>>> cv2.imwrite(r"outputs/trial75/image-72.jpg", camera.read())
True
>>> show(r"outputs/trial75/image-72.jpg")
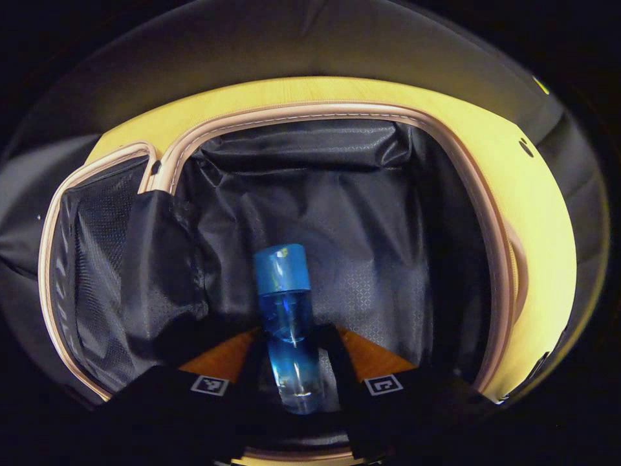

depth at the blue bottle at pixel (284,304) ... 120 mm.
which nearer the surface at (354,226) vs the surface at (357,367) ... The surface at (357,367).
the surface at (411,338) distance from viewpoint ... 138 mm.
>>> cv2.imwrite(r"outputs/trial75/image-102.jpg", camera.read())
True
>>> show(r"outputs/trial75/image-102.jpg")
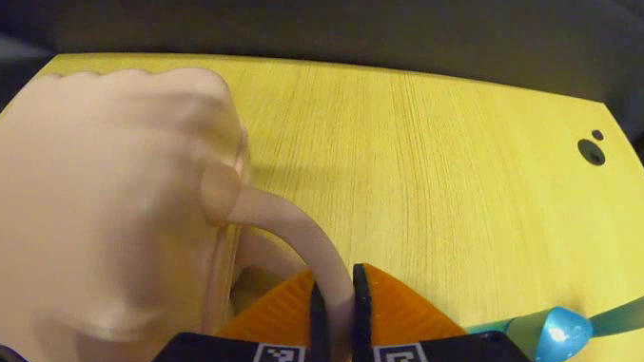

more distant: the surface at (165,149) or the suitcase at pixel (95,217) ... The surface at (165,149).
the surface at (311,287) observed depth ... 127 mm.
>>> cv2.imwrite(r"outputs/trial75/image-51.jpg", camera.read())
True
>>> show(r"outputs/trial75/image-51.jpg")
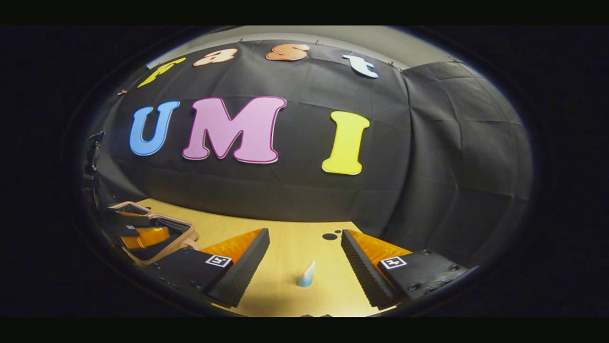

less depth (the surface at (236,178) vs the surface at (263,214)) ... The surface at (236,178).
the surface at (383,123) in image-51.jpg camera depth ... 495 mm.
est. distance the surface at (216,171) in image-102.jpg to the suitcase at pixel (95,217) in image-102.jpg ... 60 mm.
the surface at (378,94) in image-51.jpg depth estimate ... 447 mm.
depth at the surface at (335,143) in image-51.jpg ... 493 mm.
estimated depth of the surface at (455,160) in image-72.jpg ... 121 mm.
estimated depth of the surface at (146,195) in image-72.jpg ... 112 mm.
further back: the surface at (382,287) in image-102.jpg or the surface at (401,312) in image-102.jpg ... The surface at (382,287) in image-102.jpg.
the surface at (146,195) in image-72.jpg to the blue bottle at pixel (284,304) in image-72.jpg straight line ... 128 mm.
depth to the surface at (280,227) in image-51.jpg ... 532 mm.
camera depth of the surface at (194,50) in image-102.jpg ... 396 mm.
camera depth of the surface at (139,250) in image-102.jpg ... 95 mm.
